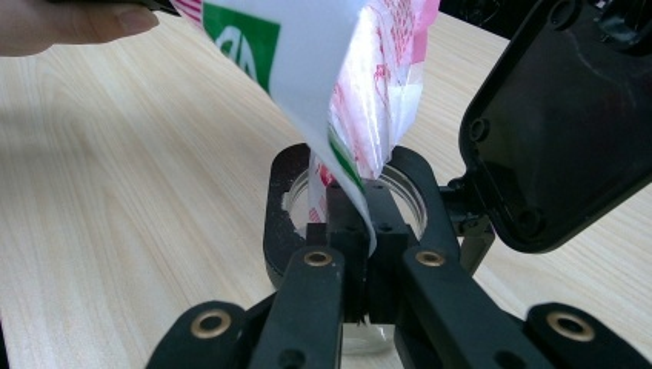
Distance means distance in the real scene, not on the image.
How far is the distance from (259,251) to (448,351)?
171 mm

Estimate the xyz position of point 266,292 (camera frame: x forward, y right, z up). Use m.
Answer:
(0.193, -0.034, -0.063)

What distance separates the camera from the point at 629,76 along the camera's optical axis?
8.5 cm

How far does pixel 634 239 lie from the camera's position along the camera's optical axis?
0.239 meters

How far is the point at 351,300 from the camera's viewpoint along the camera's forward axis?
8.1cm

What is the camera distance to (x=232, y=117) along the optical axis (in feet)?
1.000

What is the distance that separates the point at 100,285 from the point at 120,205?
6.0cm

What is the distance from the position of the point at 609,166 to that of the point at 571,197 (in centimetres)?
1.3

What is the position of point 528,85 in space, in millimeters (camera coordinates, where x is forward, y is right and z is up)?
(120, 73, 36)

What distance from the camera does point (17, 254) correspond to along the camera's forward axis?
0.199 meters

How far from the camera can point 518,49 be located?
125mm

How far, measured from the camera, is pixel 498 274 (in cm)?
21.2

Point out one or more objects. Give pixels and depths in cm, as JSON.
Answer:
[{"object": "jar", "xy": [408, 191], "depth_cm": 14.6}]

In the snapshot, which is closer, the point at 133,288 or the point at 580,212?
the point at 580,212

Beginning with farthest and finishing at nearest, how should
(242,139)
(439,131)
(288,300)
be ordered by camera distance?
(439,131)
(242,139)
(288,300)

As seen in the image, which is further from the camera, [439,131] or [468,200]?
[439,131]

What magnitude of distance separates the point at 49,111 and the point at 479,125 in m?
0.347

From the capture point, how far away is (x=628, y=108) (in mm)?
84
